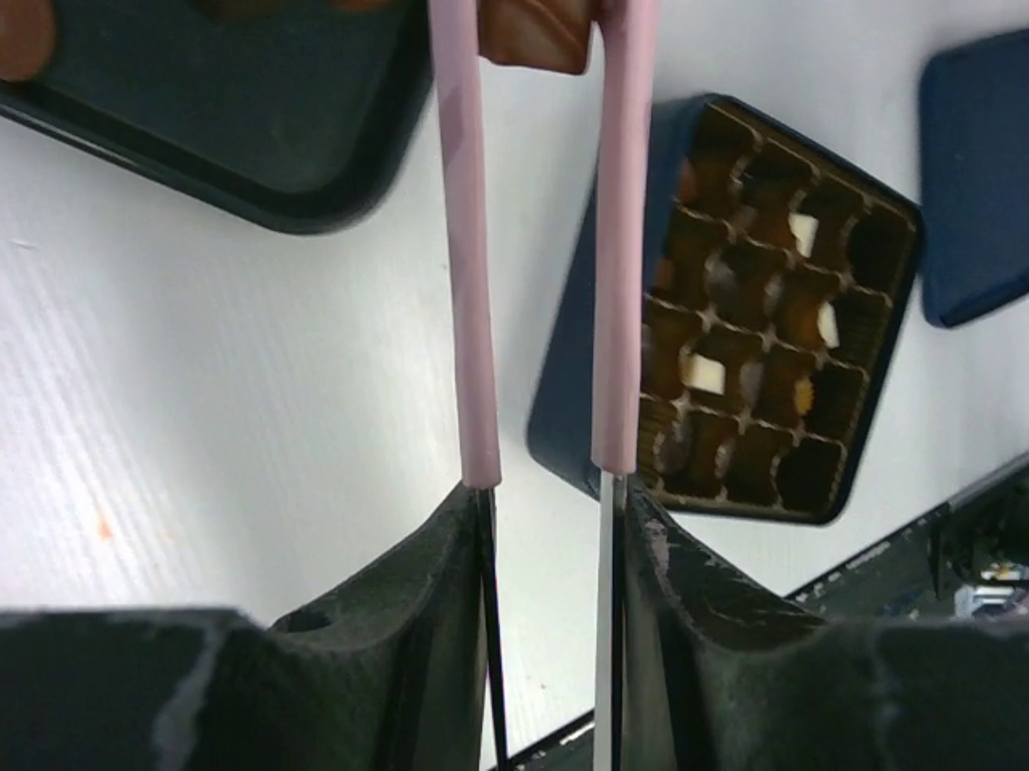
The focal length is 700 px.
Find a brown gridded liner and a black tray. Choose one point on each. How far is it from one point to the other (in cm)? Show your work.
Brown gridded liner: pixel (742, 456), depth ≈ 36.4 cm
Black tray: pixel (258, 111), depth ≈ 25.2 cm
Gap across the image ≈ 24.7 cm
Depth gap = 36.4 − 25.2 = 11.2 cm
Straight-line distance = √(gap across the image² + depth gap²) = √(24.7² + 11.2²) = 27.1 cm
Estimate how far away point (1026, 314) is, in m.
0.557
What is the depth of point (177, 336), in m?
0.256
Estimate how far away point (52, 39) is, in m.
0.208
